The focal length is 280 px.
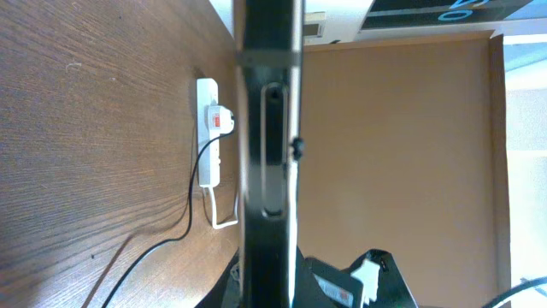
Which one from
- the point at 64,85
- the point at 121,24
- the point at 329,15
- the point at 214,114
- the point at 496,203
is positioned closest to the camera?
the point at 64,85

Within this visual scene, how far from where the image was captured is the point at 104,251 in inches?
10.57

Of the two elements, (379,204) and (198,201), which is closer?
(198,201)

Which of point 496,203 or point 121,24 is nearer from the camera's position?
point 121,24

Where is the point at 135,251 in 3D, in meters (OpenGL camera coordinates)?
(-0.160, -0.112, -0.319)

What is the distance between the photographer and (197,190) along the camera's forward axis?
51.5cm

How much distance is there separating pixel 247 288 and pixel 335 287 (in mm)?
135

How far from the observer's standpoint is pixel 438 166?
817 mm

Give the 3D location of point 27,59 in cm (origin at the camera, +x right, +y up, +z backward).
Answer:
(-17.6, 6.8, -19.7)

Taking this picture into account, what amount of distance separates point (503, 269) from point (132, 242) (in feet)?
3.17

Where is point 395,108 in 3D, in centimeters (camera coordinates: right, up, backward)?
(36.3, 13.8, -82.7)

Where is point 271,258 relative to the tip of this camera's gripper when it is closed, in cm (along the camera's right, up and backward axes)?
(0.0, 1.1, 3.5)

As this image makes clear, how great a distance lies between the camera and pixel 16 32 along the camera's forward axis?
7.50 inches

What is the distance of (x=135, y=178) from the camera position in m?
0.32

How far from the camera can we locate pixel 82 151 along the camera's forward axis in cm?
24.4

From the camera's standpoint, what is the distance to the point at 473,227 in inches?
31.78

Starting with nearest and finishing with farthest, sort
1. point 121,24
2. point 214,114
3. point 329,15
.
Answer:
point 121,24
point 214,114
point 329,15

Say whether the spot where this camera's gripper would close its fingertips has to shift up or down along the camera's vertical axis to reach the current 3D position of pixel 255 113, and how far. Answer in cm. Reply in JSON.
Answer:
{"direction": "up", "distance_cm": 4.2}

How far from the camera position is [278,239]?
0.198 ft

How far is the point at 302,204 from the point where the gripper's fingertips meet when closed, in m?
0.79

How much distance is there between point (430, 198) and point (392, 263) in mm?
670

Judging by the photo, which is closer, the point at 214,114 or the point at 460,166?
the point at 214,114

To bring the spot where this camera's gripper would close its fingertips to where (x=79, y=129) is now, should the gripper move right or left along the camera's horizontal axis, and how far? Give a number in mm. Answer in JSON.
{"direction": "left", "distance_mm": 170}

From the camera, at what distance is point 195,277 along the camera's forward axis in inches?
19.50

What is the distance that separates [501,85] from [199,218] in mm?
878

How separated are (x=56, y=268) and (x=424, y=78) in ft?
3.01

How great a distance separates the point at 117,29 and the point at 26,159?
17.1 centimetres
